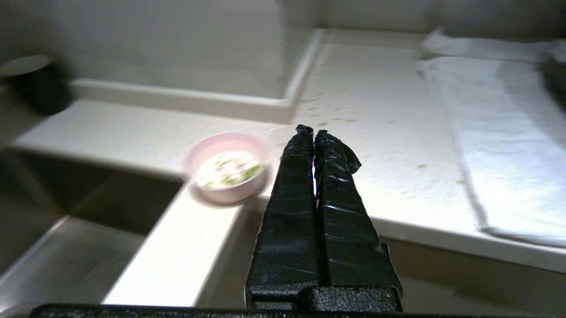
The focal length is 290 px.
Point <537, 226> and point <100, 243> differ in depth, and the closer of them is point <537, 226>.
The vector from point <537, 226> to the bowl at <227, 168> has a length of 414mm.
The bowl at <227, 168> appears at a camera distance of 440mm.
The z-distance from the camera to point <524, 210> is 368mm.
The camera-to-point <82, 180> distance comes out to 532mm.
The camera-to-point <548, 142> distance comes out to 457mm.
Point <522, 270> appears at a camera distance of 374mm.
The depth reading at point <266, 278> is 70mm.
